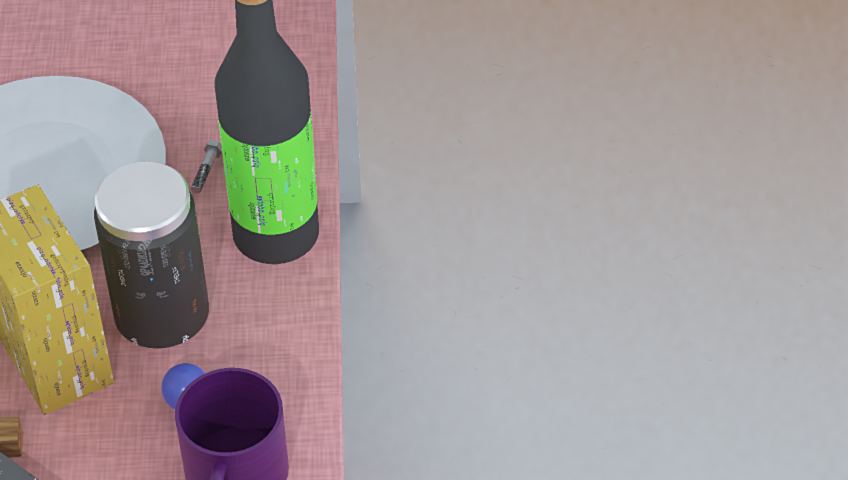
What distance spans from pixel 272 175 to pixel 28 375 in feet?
0.837

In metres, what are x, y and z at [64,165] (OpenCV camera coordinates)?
(-0.323, -0.067, 1.826)

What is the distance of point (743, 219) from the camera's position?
2.774m

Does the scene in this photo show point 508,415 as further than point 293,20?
Yes

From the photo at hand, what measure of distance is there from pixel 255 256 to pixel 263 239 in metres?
0.027

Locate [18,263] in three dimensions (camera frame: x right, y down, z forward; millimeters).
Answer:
(-311, 18, 1556)

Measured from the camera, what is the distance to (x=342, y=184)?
2769 millimetres

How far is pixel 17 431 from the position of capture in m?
1.616

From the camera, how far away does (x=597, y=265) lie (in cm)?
272.3

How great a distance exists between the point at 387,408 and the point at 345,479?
118mm

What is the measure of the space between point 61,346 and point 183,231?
0.435ft

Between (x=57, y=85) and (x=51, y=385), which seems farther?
(x=57, y=85)

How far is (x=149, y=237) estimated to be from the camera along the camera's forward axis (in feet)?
5.206

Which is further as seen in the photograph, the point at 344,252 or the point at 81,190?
the point at 344,252

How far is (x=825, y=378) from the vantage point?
260.0cm

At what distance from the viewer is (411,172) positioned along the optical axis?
2.834 meters

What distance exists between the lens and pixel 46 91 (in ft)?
6.147
